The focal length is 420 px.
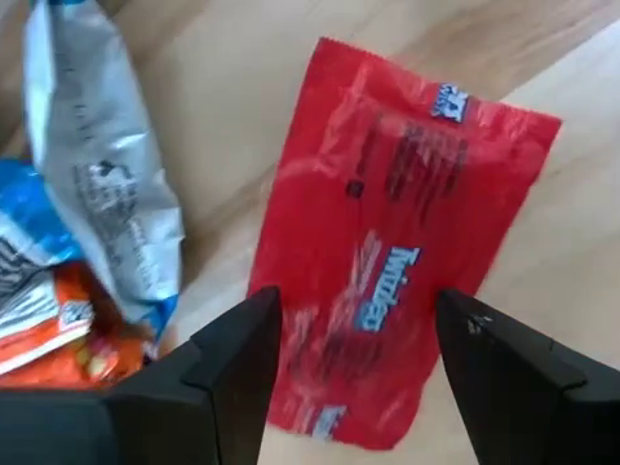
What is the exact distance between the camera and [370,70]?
90mm

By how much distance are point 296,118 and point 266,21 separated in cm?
2.2

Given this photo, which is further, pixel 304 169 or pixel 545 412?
pixel 304 169

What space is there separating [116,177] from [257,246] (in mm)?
38

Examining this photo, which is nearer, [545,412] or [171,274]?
[545,412]

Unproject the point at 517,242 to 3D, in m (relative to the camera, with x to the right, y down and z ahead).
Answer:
(0.051, 0.002, 0.102)

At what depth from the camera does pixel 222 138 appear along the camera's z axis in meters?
0.10

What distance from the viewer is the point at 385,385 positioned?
118mm

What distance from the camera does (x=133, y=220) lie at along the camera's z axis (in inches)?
4.04

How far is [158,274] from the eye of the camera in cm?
10.5

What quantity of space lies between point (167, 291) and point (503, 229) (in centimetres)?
8.4

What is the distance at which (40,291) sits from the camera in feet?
0.36

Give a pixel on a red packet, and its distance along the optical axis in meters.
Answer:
(407,247), 0.101 meters

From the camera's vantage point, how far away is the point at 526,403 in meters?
0.07

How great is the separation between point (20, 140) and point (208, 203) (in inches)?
2.07

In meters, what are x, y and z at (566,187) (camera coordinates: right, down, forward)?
(0.060, -0.010, 0.095)

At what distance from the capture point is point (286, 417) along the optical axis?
12.4 cm
